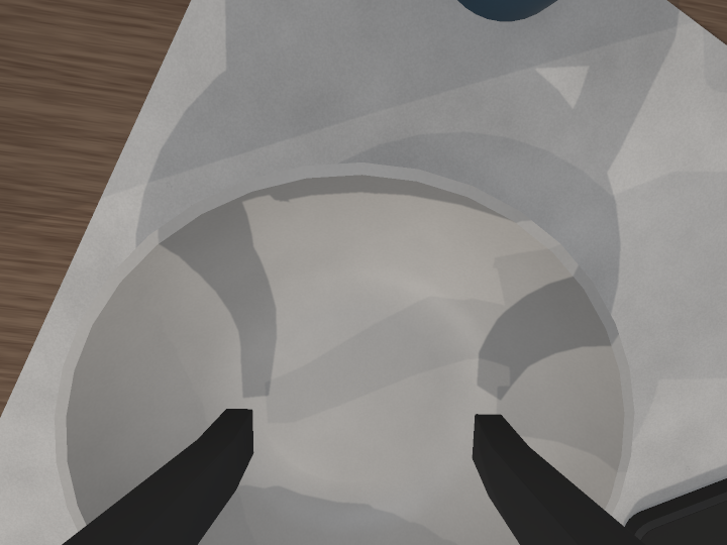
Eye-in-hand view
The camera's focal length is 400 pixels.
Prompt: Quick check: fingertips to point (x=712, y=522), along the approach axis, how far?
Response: approx. 2.2 centimeters

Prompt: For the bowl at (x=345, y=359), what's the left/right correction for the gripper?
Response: 0.6 centimeters left

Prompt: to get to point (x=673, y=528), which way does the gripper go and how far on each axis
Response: 12.5 centimeters right, 5.3 centimeters down, 2.1 centimeters forward

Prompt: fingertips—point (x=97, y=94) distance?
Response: approx. 14.1 centimeters

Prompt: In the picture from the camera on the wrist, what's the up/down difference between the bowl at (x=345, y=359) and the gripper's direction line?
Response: 2.1 centimeters up

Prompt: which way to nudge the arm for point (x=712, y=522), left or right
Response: right

